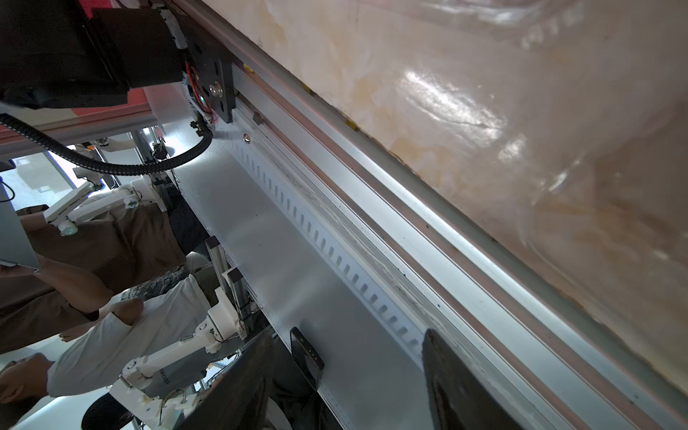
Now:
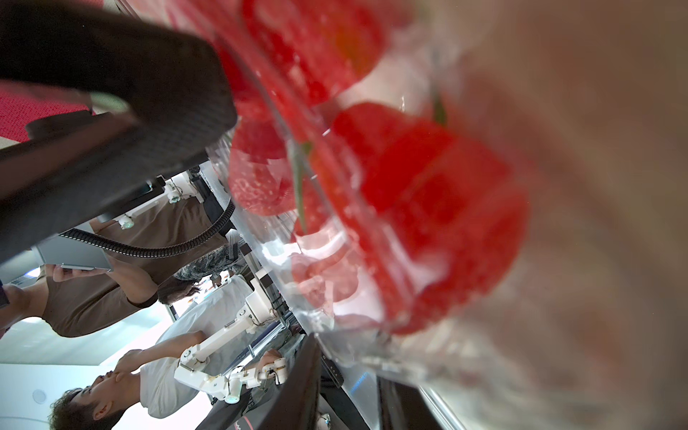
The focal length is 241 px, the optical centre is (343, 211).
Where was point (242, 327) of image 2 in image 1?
[200, 343]
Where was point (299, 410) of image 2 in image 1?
on the gripper
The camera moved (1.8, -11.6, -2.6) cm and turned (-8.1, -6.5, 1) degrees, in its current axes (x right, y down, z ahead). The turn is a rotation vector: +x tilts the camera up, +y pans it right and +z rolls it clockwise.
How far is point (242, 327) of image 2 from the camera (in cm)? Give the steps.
Match in image 1: (200, 343)
Lens distortion: small, but non-square pixels can throw off triangulation
Estimated depth ≈ 87.1 cm
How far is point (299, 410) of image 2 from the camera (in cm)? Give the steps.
Match in image 1: it moves with the camera, so can't triangulate
Estimated depth ≈ 6.4 cm
